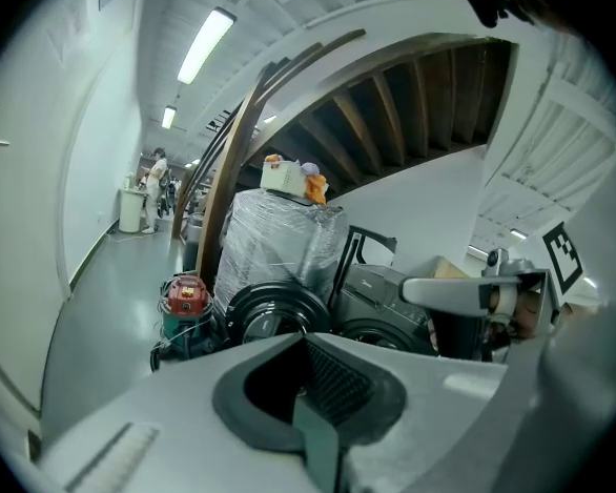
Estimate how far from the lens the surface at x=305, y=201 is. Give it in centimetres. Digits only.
72.4
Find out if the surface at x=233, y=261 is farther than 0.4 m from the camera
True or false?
true
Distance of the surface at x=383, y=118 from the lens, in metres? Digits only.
0.955
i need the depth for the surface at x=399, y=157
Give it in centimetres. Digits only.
137.0
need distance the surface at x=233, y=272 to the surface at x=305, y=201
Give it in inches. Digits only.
21.6
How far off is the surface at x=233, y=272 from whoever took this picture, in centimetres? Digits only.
82.9
